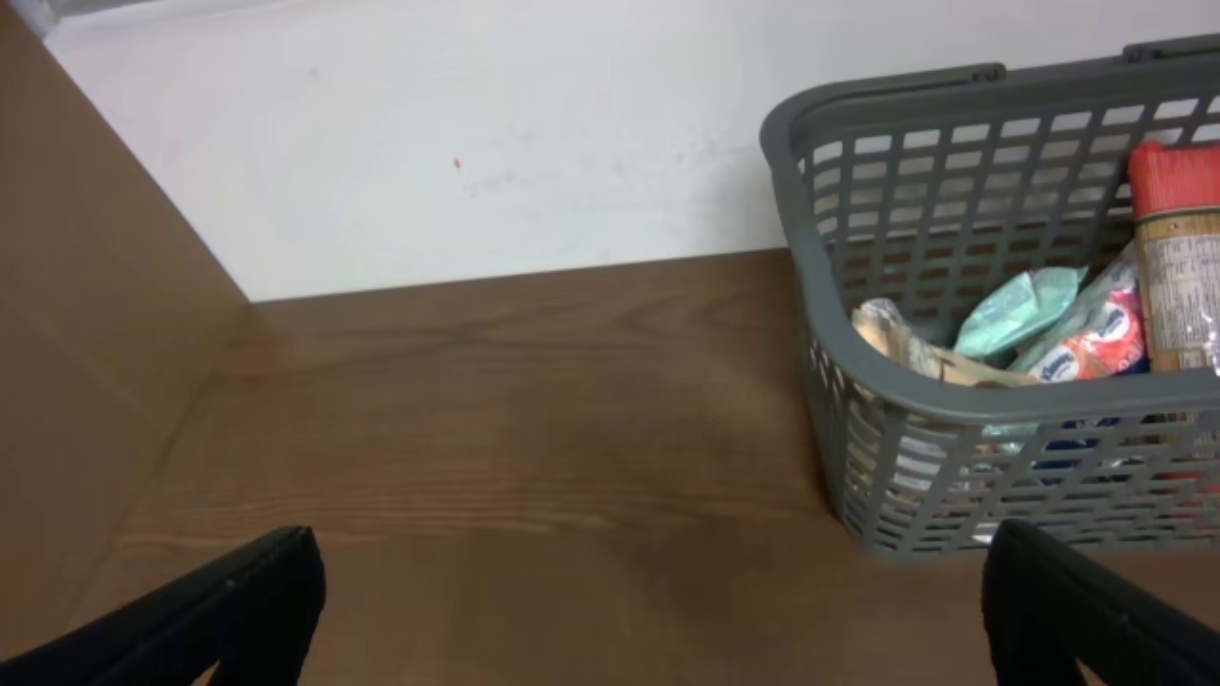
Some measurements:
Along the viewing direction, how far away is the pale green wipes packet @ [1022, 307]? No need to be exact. The depth is 51 centimetres.
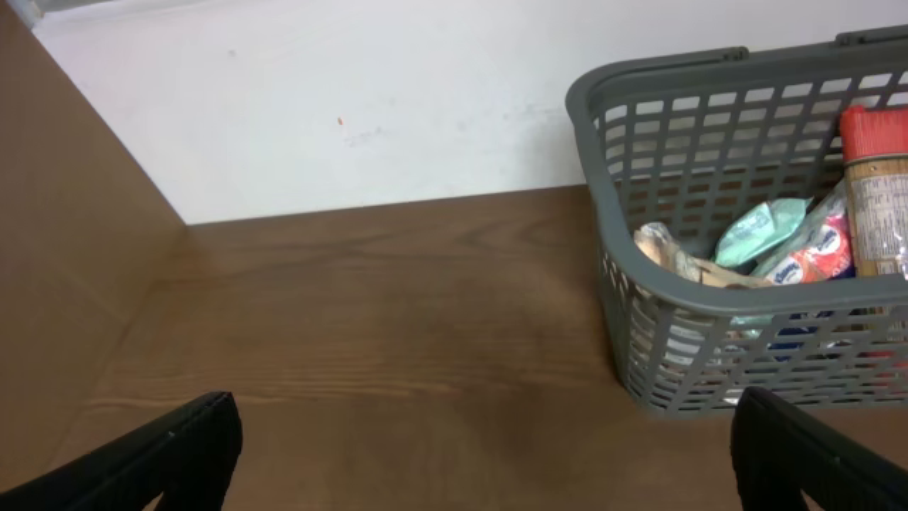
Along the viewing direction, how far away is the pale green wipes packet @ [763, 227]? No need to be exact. The depth is 51 centimetres.
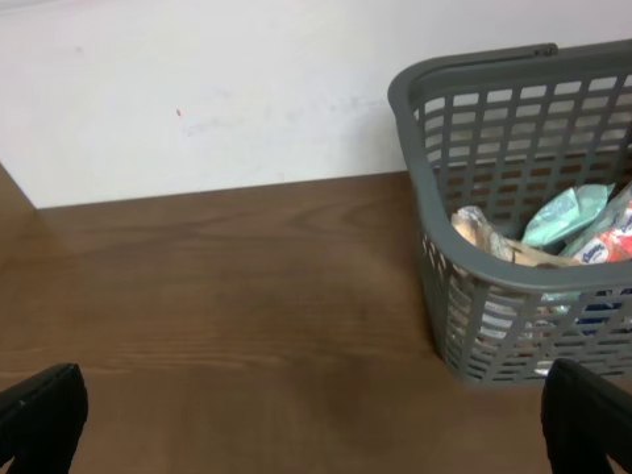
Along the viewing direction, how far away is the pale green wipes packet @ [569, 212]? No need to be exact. The depth is 51 centimetres.
